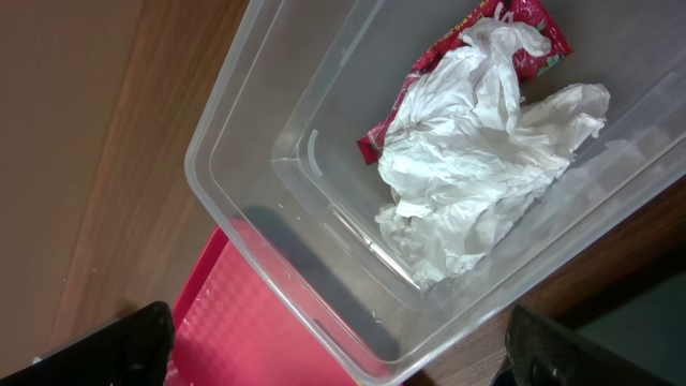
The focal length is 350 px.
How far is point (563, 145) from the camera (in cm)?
18.4
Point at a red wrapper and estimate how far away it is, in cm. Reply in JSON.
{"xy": [371, 144], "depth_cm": 24.8}
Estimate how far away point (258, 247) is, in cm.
21.7
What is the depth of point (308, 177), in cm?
30.2
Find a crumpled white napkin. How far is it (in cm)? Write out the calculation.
Position in the image: (483, 171)
Edges: (409, 90), (530, 203)
Size in pixels = sqrt((530 - 409)^2 + (203 - 90)^2) = 166 px
Real size ≈ 10.0 cm
Distance = focal length * real size / size in pixels = 350 * 10.0 / 166 = 21.1 cm
